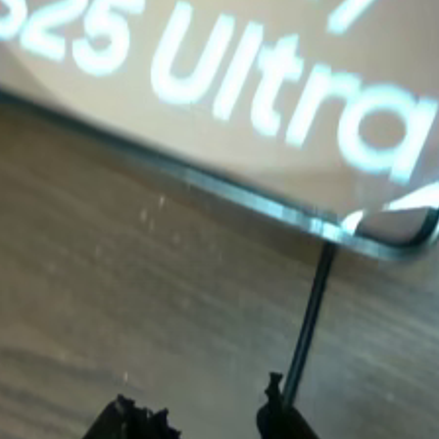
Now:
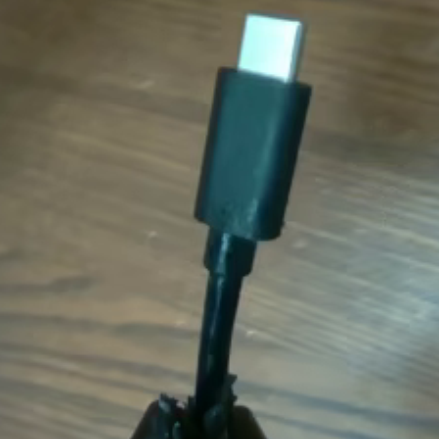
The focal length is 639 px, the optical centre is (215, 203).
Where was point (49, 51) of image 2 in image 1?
out of view
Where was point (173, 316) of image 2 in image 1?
[56, 350]
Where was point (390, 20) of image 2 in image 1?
hidden
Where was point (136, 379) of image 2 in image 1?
[9, 403]
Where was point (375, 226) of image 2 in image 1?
[255, 299]
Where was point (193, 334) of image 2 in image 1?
[72, 370]
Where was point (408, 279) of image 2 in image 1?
[275, 353]
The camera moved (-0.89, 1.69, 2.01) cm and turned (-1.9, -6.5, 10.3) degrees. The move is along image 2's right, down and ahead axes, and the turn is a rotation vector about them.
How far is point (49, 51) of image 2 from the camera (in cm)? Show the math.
Same point in image 1: out of view, so can't triangulate
Depth by eye ≈ 33.4 cm
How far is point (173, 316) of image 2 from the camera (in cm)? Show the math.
Same point in image 1: (56, 350)
Lens distortion: small
Without the rotation = (56, 350) rotated by (1.9, 6.5, -10.3) degrees = (158, 344)
Parallax in y = 344 − 316 = 28 px
Pixels from centre = 344 − 203 = 141 px
Depth = (focal length × move down − pixels from centre × move ahead) / parallax = (639 × 1.69 − 141 × 2.01) / 28 = (1079.91 − 283.41) / 28 = 796.5 / 28 = 28.4 cm
